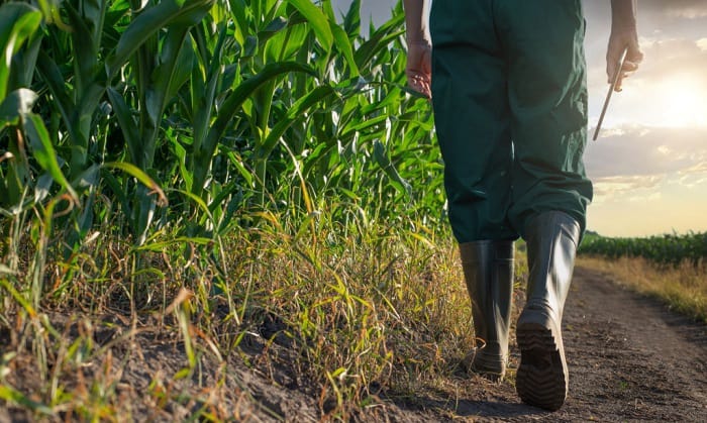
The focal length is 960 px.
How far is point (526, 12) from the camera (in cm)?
222.5
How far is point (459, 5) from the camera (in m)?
2.310
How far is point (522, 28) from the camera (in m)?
2.231
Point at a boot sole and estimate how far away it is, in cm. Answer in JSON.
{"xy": [540, 362], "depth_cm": 204.4}
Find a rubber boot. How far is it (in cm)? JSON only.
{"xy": [545, 310], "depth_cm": 203.4}
